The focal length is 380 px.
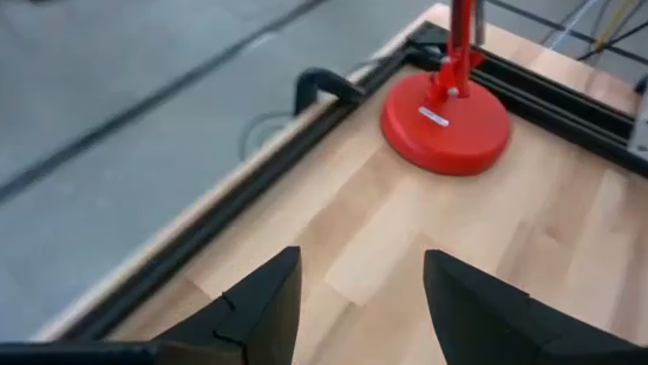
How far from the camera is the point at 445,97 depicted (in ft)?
1.408

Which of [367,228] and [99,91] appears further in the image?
[99,91]

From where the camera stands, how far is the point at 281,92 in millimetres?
1725

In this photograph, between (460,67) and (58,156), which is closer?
(460,67)

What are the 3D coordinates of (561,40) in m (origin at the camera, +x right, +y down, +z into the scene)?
(1.394, -0.831, 2.238)

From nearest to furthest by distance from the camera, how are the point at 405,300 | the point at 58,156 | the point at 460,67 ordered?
the point at 405,300 < the point at 460,67 < the point at 58,156

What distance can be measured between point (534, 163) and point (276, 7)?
2.028m

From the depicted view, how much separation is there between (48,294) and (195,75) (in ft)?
3.491

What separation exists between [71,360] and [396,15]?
2405 mm

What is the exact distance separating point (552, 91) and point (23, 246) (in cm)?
146.1

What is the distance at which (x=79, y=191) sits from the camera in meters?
1.330

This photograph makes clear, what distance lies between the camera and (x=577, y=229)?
0.375m

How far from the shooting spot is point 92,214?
4.204 ft

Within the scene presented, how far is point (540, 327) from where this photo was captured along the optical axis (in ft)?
0.202

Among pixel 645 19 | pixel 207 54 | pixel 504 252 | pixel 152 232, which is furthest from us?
pixel 645 19

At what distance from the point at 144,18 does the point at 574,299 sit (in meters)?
2.227

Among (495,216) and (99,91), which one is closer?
(495,216)

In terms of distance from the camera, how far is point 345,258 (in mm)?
336

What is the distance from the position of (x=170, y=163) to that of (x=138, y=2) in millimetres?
1163

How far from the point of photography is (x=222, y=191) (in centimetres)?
35.0

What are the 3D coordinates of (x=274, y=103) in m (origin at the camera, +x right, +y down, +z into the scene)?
(-0.215, -0.342, 1.678)

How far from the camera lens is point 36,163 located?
54.79 inches

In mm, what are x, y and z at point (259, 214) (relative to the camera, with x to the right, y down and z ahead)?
(-60, 30, 357)
